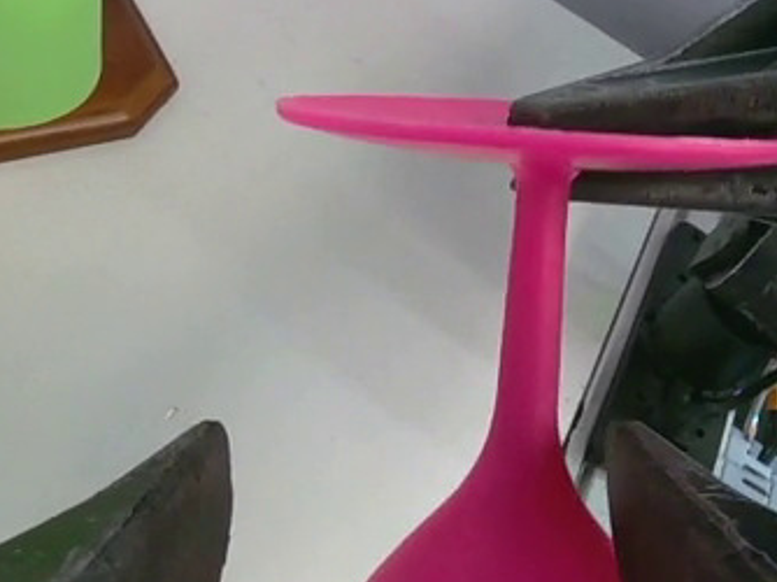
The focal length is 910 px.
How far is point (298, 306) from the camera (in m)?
0.47
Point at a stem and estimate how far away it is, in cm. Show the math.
Position in the image: (524, 424)
Edge pixels: (523, 455), (535, 165)
Apparent size = √((535 - 523)² + (455 - 165)²) = 290 px
True size ≈ 4.3 cm
Depth = focal length × true size / apparent size = 910 × 4.3 / 290 = 13.5 cm
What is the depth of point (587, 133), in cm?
13.2
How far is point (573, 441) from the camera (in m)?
0.49
